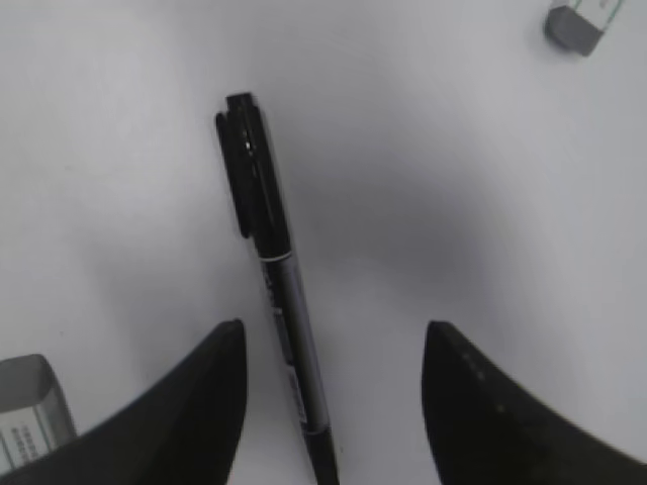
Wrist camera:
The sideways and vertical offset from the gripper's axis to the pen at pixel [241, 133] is 2.6 centimetres left and 5.0 centimetres up.
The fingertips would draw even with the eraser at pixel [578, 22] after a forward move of 6.0 centimetres.
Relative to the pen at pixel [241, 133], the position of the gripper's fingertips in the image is lower.
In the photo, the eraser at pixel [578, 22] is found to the right of the gripper.
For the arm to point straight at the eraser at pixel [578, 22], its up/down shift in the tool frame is 7.9 centimetres up.
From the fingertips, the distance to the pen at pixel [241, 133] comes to 6.9 centimetres.
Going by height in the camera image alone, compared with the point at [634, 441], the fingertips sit higher.
